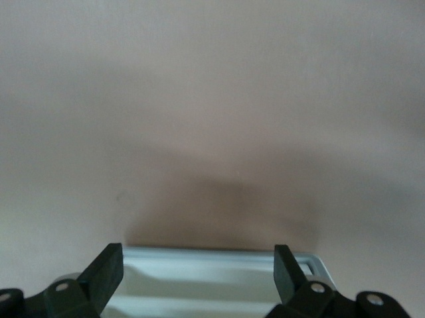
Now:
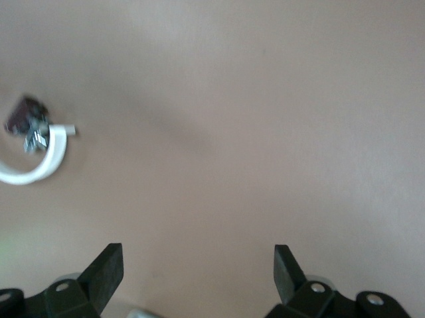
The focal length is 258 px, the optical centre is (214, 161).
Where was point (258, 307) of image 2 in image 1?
[253, 189]
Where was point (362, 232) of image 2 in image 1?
[348, 31]
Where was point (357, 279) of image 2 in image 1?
[361, 102]
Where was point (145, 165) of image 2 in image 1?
[41, 55]
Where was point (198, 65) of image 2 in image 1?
out of view
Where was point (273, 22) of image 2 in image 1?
out of view
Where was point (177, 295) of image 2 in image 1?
[154, 211]
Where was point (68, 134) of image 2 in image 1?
out of view
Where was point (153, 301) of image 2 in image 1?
[130, 230]
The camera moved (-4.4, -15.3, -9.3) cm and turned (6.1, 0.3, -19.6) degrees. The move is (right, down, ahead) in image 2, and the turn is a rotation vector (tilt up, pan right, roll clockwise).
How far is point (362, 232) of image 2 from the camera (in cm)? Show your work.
Same point in image 1: (348, 31)
Lens distortion: small
With the camera's turn undone = (348, 31) rotated by (-6.1, -0.3, 19.6) degrees = (371, 113)
Disparity in y = 113 − 232 = -119 px
Pixels from centre = 113 − 161 = -48 px
Depth = (focal length × move down − pixels from centre × move ahead) / disparity = (258 × (-15.3) − (-48) × (-9.3)) / (-119) = (-3947.4 − 446.4) / (-119) = -4393.8 / (-119) = 36.9 cm
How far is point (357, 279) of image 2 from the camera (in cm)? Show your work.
Same point in image 1: (361, 102)
Lens distortion: small
With the camera's turn undone = (361, 102) rotated by (-6.1, -0.3, 19.6) degrees = (365, 181)
Disparity in y = 181 − 279 = -98 px
Pixels from centre = 181 − 161 = 20 px
Depth = (focal length × move down − pixels from centre × move ahead) / disparity = (258 × (-15.3) − 20 × (-9.3)) / (-98) = (-3947.4 − (-186)) / (-98) = -3761.4 / (-98) = 38.4 cm
